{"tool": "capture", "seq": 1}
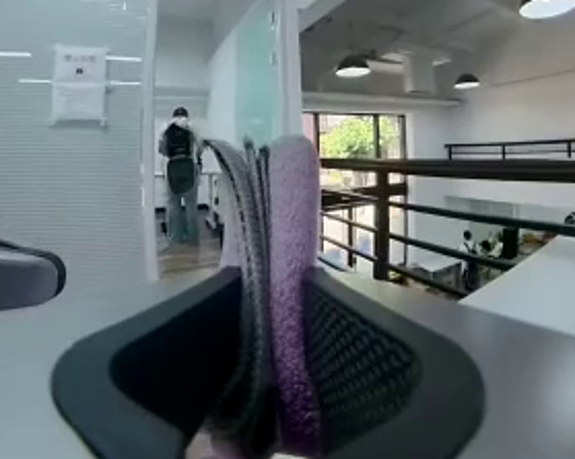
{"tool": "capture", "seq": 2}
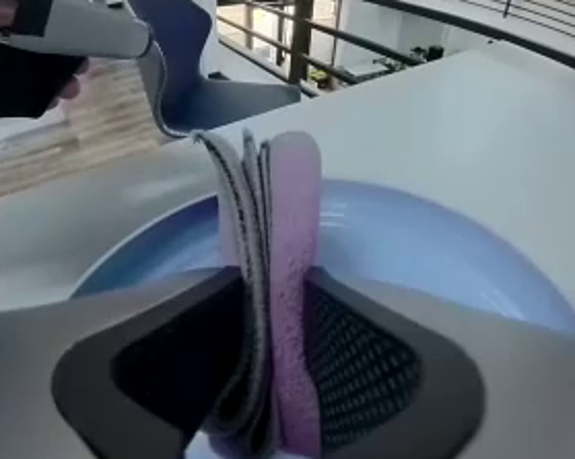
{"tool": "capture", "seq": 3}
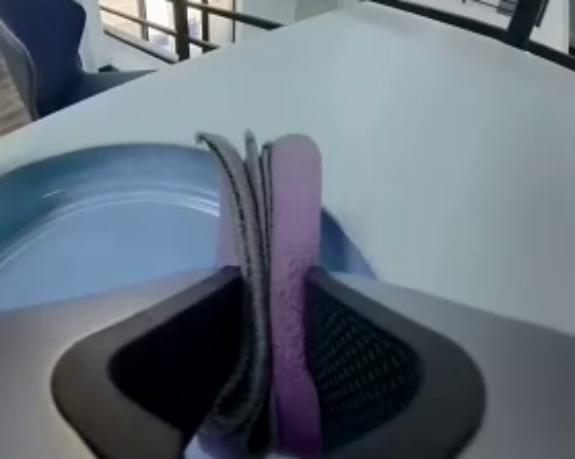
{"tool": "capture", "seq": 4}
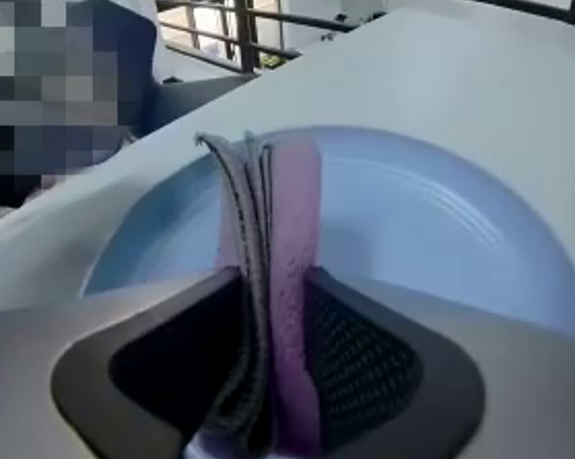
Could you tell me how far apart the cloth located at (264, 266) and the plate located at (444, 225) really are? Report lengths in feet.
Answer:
0.4 feet.
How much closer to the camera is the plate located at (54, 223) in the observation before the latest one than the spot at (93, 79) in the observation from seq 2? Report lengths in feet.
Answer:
5.7 feet.
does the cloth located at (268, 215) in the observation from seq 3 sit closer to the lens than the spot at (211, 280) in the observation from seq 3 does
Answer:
No.
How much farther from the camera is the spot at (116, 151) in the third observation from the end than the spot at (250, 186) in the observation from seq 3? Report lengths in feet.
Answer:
4.3 feet.
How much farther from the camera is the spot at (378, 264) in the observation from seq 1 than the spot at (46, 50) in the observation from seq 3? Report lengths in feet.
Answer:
3.9 feet.
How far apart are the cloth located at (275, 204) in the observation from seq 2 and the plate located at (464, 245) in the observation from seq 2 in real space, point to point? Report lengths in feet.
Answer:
0.4 feet.
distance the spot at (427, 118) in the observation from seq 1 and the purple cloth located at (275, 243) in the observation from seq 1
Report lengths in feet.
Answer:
26.1 feet.
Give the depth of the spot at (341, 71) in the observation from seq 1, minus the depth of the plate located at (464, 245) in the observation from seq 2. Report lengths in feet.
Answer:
12.9 feet.
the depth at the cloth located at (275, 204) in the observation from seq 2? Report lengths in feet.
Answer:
0.4 feet.
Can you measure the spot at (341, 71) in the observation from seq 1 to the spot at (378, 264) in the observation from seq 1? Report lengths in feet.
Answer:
11.1 feet.
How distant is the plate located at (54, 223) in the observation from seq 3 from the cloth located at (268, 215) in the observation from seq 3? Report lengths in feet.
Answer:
0.5 feet.
